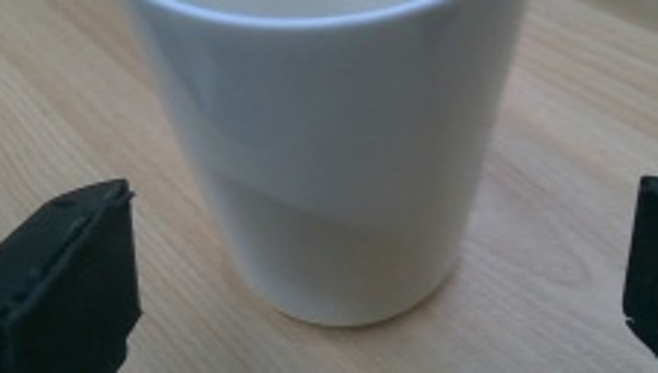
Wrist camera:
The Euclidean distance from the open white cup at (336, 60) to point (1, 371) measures 54 millimetres.
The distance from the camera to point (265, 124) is 100 millimetres.
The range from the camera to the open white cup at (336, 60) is 86 millimetres.
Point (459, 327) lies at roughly 162 millimetres from the camera.
